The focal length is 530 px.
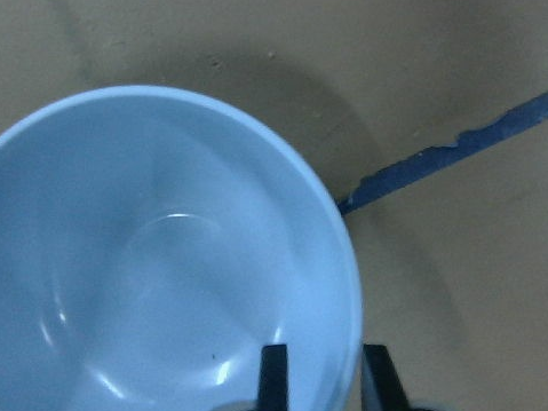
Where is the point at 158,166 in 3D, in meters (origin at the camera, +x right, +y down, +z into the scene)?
(-0.039, -0.013, 0.180)

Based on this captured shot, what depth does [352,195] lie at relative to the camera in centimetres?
21.2

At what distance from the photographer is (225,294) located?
200 mm

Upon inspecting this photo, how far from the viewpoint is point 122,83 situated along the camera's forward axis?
20.8 centimetres

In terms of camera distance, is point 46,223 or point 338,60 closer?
point 46,223

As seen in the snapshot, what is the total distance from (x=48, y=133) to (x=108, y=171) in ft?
0.09

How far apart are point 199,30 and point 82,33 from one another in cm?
4.5

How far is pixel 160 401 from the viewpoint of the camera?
0.661 ft

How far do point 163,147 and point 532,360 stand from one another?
0.566 feet

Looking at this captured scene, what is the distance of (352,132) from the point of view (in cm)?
20.8

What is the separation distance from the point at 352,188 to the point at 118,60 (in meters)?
0.10

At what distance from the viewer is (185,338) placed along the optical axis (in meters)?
0.20

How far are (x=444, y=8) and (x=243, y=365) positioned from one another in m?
0.16

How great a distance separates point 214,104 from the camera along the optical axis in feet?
0.48

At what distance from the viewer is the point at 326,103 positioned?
207mm

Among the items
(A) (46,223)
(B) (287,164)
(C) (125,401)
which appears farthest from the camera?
(C) (125,401)

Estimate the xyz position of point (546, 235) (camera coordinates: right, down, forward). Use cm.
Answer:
(11.0, 1.2, 21.2)

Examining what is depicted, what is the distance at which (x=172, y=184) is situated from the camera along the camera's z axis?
0.614 ft

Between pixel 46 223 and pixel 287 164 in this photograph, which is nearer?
pixel 287 164

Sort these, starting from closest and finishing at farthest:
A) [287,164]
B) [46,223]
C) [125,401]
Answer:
1. [287,164]
2. [46,223]
3. [125,401]

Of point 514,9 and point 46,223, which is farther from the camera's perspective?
point 514,9

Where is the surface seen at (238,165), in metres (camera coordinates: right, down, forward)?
(-0.012, -0.013, 0.178)

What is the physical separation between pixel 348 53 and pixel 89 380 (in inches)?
6.14
